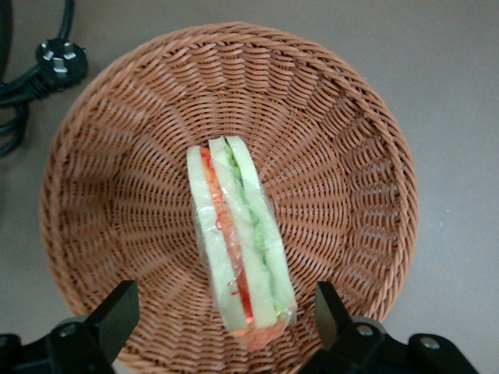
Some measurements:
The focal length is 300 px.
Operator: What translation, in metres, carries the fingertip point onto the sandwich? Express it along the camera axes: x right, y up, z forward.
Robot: (0.004, 0.021, 0.026)
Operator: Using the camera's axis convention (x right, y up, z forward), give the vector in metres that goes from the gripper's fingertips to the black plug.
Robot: (-0.144, 0.160, 0.083)
